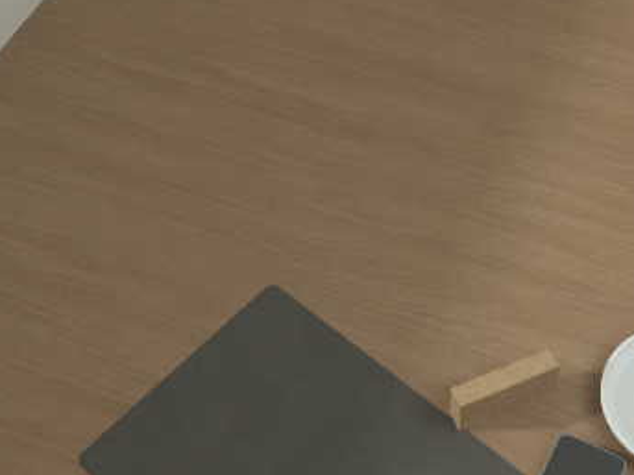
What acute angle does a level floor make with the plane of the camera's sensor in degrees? 36
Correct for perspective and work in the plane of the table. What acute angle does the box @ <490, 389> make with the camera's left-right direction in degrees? 21
